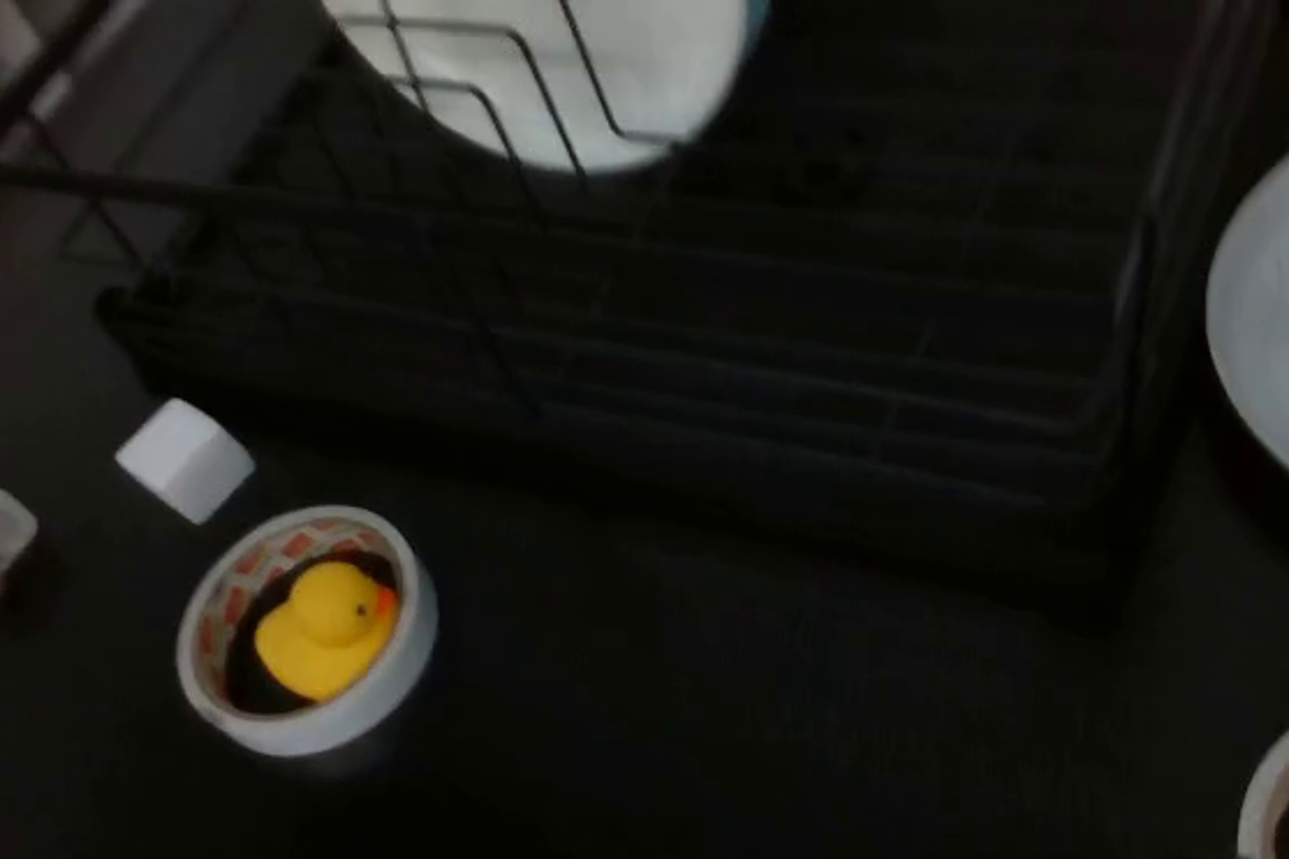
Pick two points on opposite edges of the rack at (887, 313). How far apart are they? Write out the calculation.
Physical span: about 42.6 cm
Opposite edges: (112, 288), (1197, 288)
Span in pixels = 1197 - 112 = 1085 px
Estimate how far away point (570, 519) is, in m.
0.50
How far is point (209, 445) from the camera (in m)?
0.54
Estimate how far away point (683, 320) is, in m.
0.52
